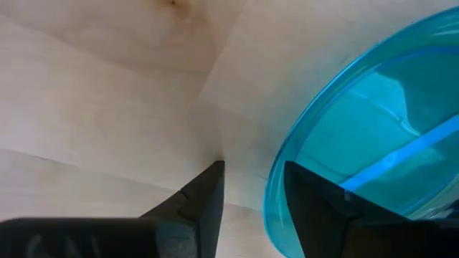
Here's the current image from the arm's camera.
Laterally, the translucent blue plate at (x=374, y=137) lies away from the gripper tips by 2.4 in to the right.
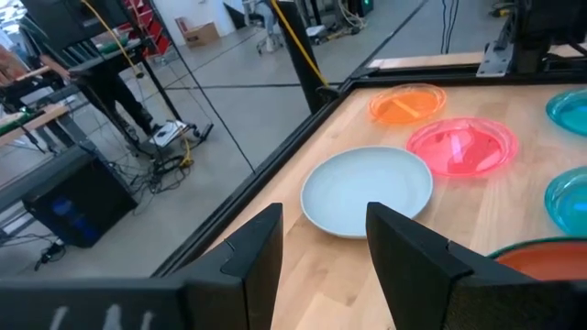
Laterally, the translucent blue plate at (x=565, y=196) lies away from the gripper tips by 12.6 in to the right.
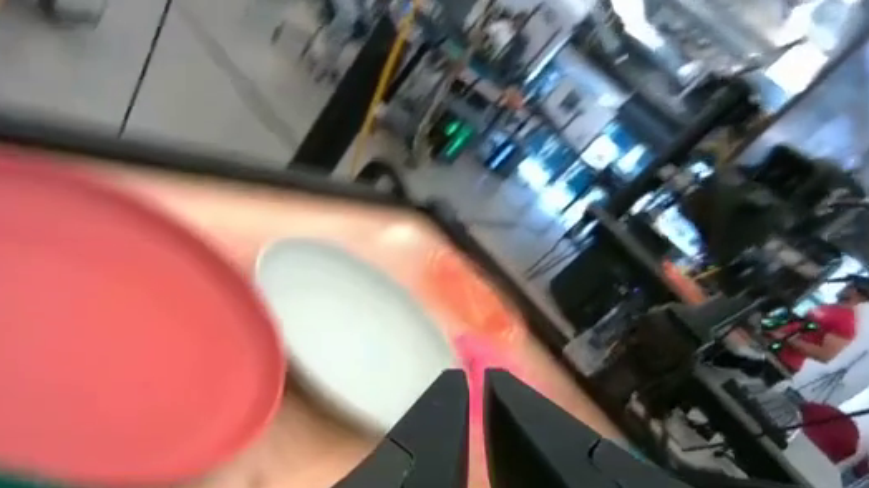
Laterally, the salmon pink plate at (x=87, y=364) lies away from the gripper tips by 6.8 in to the left.
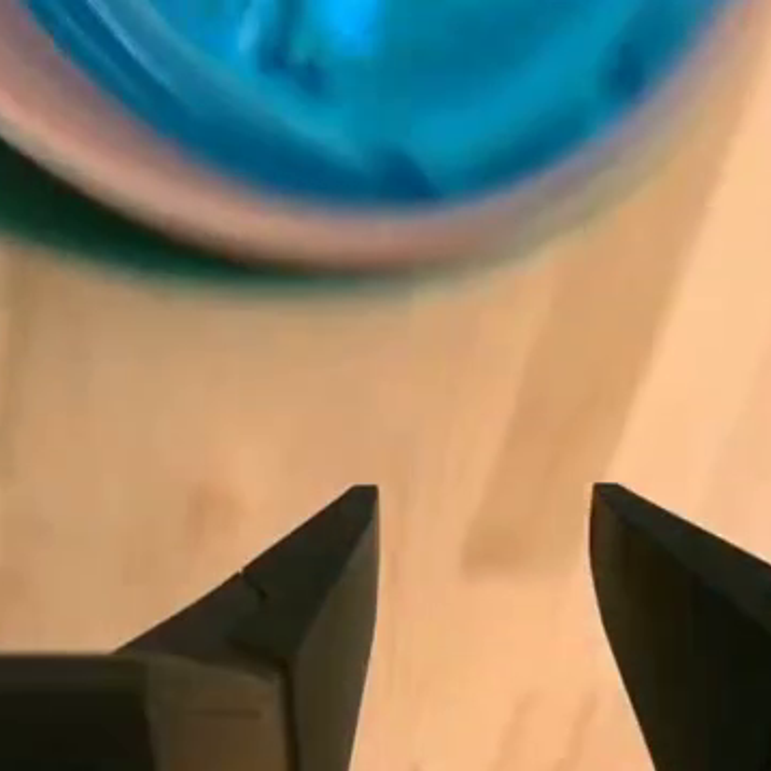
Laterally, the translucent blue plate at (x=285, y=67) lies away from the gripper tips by 1.6 in to the left.
